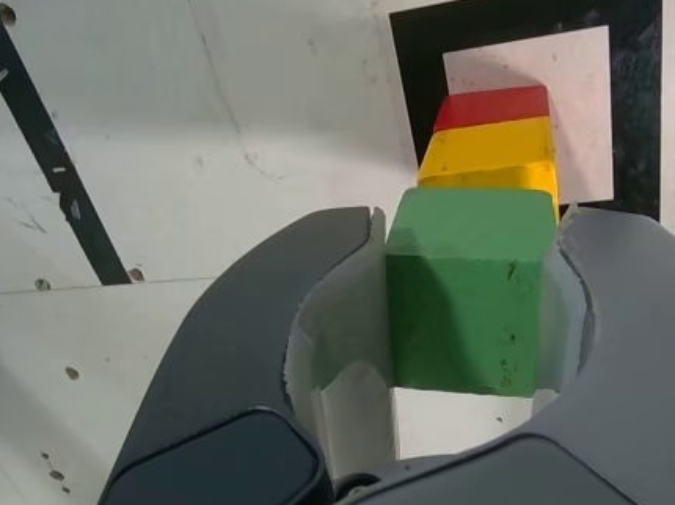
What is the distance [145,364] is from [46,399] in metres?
0.095

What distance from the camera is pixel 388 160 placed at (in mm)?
268

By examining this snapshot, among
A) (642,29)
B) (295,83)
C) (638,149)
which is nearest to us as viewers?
(642,29)

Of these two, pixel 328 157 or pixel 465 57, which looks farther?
pixel 328 157

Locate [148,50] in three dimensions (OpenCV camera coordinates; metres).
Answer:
(-0.081, -0.087, 0.272)

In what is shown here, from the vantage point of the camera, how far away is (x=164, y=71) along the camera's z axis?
27.5cm

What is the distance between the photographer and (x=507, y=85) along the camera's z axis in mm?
238

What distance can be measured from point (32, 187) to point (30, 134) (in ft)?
0.101

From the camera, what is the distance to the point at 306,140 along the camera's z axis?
0.897 ft

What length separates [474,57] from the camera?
23.6 cm

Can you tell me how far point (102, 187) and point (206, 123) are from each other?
0.236ft

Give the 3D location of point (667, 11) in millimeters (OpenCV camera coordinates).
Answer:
(117, -86, 211)

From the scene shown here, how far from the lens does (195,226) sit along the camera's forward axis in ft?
1.027

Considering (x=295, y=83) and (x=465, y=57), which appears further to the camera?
(x=295, y=83)

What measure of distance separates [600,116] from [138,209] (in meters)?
0.221

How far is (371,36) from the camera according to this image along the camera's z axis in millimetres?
244

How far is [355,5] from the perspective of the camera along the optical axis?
239 millimetres

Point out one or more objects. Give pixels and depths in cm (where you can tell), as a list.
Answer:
- red cube (490,108): 22.1 cm
- yellow cube (487,154): 18.4 cm
- green cube (468,289)
